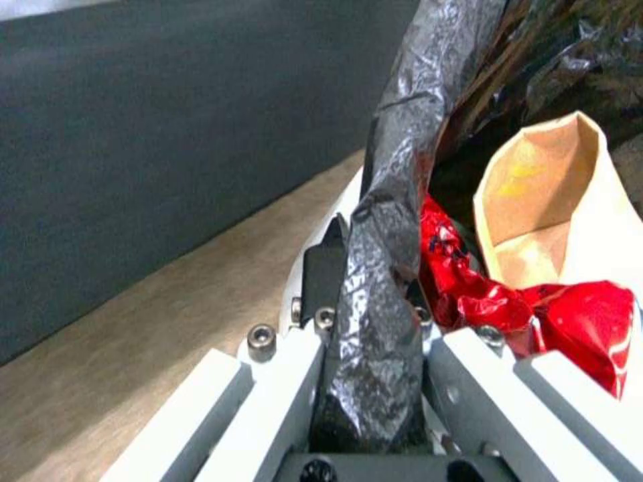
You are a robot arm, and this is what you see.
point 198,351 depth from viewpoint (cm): 40.5
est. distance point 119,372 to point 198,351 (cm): 8.7
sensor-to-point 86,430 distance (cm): 34.7
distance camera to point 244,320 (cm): 43.0
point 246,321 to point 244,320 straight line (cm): 0.3
